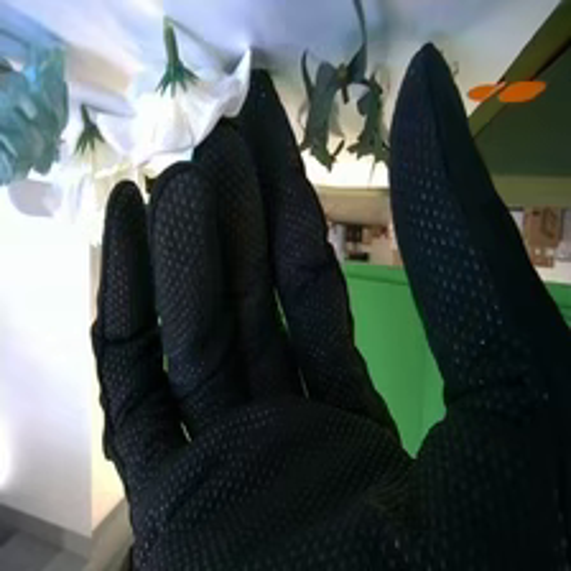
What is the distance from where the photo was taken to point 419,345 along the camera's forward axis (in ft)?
2.733

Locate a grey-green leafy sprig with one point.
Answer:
(370, 123)

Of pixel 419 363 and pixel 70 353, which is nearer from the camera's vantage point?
pixel 419 363

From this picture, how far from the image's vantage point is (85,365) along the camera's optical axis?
2.654 m

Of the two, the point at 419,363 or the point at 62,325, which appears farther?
the point at 62,325

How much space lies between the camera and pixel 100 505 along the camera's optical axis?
2.803 metres

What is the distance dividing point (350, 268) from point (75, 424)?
9.716 ft

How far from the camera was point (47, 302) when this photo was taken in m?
2.638

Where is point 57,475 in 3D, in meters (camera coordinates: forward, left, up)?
(2.763, 2.232, -1.045)

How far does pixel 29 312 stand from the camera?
2654 mm

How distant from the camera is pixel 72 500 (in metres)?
2.753

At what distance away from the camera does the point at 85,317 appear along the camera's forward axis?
263.3cm

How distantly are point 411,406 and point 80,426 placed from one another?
3023 millimetres

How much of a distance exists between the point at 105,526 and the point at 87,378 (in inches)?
35.16

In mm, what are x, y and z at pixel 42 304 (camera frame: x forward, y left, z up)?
(2642, 2276, -110)

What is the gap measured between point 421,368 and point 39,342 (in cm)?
328.4

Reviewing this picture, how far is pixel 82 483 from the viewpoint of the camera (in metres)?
2.723
